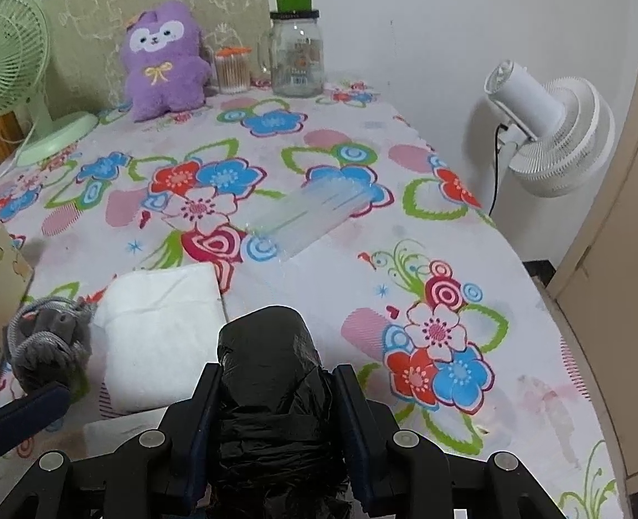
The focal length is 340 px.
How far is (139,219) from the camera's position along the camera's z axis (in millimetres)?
267

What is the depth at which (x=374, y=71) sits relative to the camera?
0.601m

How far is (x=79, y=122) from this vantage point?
44.4 cm

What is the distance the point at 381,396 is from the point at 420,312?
0.063 metres

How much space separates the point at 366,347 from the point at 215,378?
104 mm

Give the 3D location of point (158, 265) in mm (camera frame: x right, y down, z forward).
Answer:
(-116, 3, 228)

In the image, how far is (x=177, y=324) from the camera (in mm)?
170

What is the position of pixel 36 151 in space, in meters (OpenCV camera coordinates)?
(-0.447, -0.192, 0.393)

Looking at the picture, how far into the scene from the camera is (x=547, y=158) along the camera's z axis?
51.7cm

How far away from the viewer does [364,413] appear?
0.088 metres

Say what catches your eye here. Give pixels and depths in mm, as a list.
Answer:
- towel [158, 329]: 165 mm
- black plastic-wrapped roll [281, 407]: 92 mm

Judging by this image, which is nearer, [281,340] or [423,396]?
[281,340]

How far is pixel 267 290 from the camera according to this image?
0.214 metres

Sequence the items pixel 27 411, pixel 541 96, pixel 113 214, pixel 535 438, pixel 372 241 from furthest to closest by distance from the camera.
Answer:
pixel 541 96, pixel 113 214, pixel 372 241, pixel 535 438, pixel 27 411

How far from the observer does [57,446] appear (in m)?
0.128

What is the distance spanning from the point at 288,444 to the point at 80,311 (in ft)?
0.590

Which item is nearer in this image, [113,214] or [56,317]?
[56,317]

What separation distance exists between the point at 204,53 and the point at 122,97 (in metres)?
0.191
